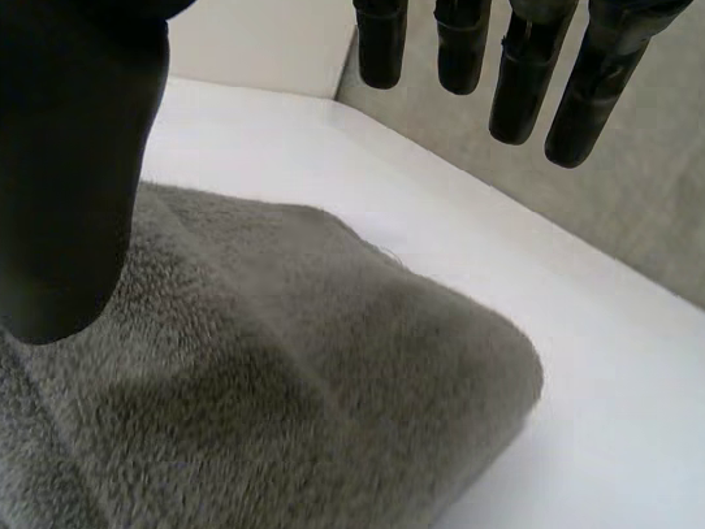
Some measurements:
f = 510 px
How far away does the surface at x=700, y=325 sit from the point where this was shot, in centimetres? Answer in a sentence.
That's 52.9cm.
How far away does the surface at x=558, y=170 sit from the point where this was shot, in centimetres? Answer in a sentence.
That's 67.9cm.
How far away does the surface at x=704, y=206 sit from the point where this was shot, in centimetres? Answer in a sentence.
That's 56.6cm.
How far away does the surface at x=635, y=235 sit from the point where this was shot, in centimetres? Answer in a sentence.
That's 62.0cm.
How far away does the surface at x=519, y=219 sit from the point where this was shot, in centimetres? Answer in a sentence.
That's 64.8cm.
